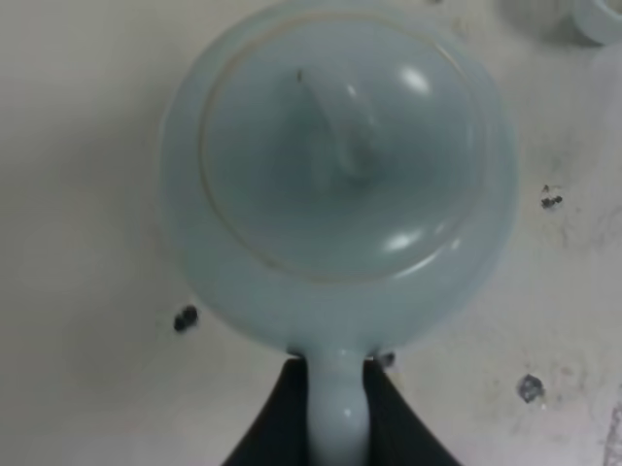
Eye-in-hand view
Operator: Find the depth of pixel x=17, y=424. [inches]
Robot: Roughly 9.8 inches
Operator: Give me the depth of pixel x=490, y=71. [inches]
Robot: Roughly 10.9 inches
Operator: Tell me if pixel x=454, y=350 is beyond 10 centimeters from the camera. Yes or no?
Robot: Yes
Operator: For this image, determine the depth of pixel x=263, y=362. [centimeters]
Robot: Roughly 25.2 centimeters
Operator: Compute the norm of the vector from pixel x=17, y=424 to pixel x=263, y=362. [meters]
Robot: Roughly 0.105 meters
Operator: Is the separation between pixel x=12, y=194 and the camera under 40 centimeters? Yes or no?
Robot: Yes
